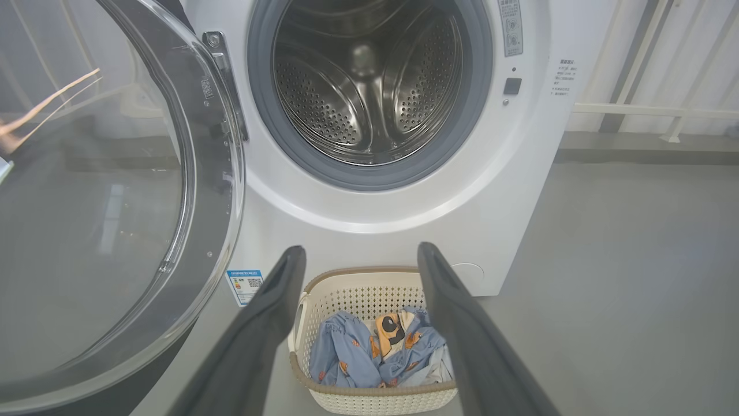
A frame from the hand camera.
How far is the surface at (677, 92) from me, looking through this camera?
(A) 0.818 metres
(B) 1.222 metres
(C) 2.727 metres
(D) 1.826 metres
(B) 1.222 metres
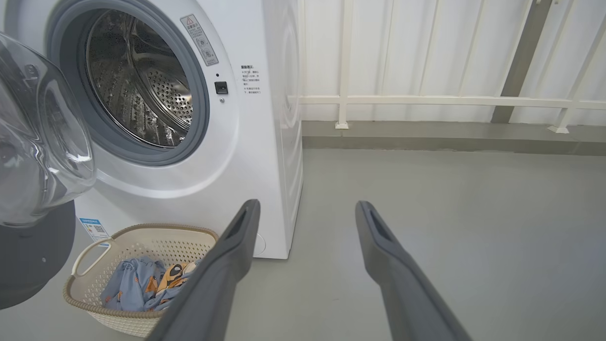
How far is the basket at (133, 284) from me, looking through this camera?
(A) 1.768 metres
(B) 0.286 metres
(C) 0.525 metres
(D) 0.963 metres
(C) 0.525 metres
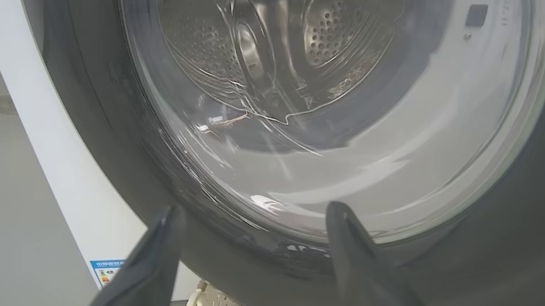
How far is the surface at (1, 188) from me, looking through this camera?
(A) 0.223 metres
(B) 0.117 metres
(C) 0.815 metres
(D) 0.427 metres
(C) 0.815 metres
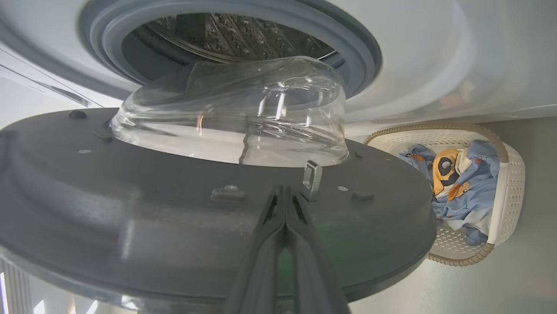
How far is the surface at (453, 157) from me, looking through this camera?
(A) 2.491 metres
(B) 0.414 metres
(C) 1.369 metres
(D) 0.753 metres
(B) 0.414 metres
